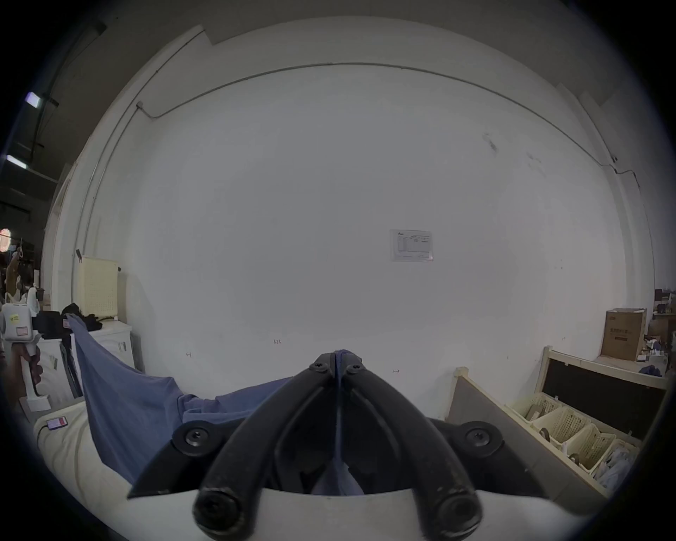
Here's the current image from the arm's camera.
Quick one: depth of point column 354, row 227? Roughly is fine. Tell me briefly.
99 cm.
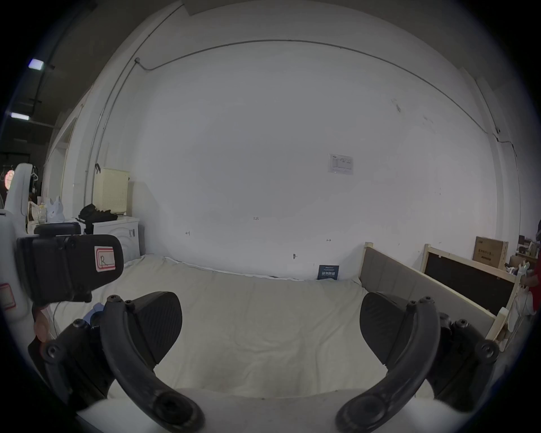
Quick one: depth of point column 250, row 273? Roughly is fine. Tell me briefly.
133 cm.
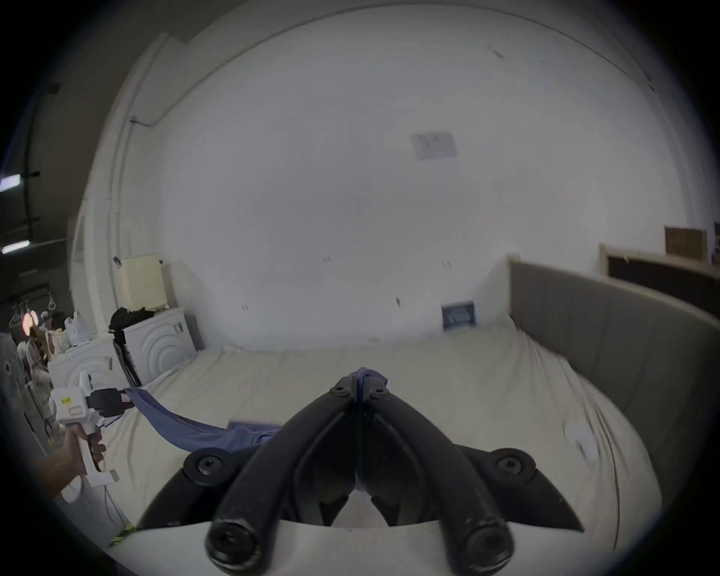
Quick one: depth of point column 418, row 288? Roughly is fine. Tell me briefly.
108 cm.
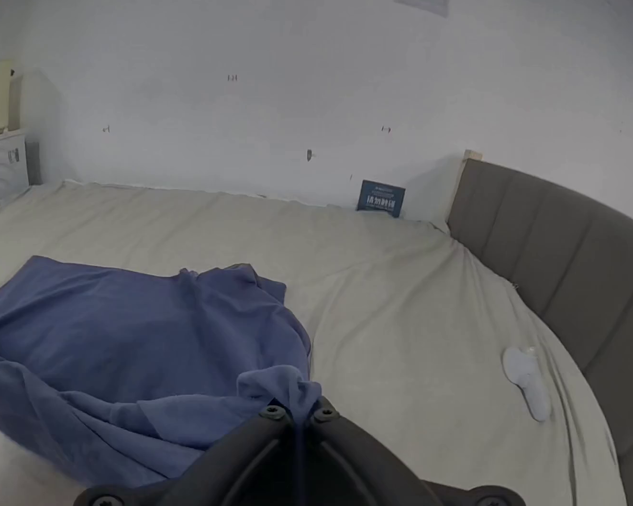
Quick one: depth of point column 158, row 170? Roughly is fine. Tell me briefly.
106 cm.
